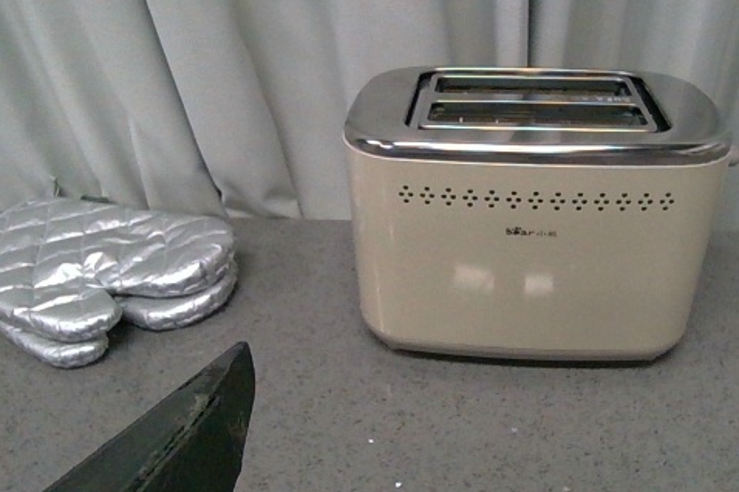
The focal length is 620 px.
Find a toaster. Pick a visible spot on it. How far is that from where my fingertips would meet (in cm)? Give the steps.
Where the fingertips would meet: pixel (493, 359), depth ≈ 10.0 cm
Toaster: pixel (534, 205), depth ≈ 38.4 cm
Forward = object depth - fingertip depth = 38.4 - 10.0 = 28.4 cm
Right of the fingertips ≈ 4.8 cm
Down from the fingertips ≈ -3.2 cm
Straight-line distance = √(forward² + right² + down²) = √(28.4² + 4.8² + (-3.2)²) = 29.0 cm
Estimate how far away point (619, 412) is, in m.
0.429
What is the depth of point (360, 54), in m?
0.545
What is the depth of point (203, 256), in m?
0.514
